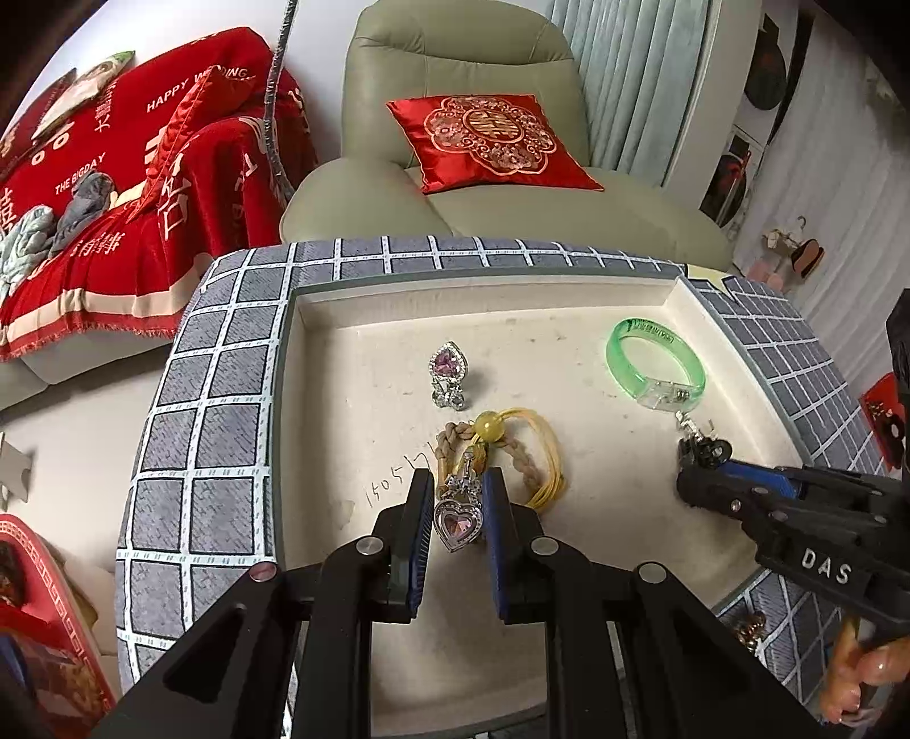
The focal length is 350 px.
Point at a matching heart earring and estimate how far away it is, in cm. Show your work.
Pixel: (450, 370)
Opposite edges: (430, 375), (466, 375)
Span in pixels = 466 - 430 = 36 px
Real span ≈ 1.7 cm
Distance = focal length * real span / span in pixels = 350 * 1.7 / 36 = 16.5 cm
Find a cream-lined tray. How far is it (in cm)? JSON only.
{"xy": [592, 501], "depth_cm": 15.2}
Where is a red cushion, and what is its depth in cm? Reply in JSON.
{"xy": [489, 142], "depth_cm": 61.8}
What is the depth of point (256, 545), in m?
0.124
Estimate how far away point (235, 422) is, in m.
0.155
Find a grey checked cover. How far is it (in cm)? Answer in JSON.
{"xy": [216, 398], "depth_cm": 16.1}
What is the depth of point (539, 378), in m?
0.194
